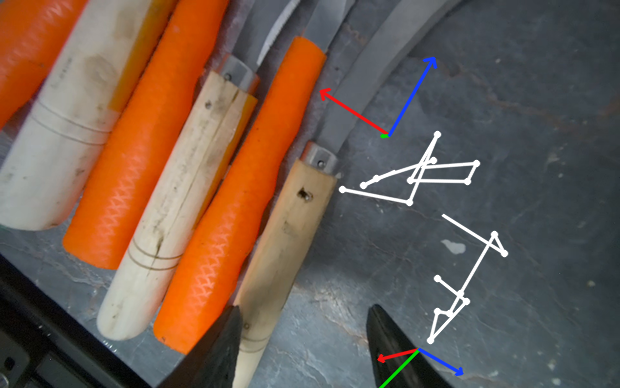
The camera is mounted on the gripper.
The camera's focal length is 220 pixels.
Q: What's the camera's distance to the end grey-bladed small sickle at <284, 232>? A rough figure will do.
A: 9 cm
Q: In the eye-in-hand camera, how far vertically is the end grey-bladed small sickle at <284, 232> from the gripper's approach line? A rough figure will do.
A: up 3 cm
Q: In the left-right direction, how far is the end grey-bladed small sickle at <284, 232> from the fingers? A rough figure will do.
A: left 1 cm
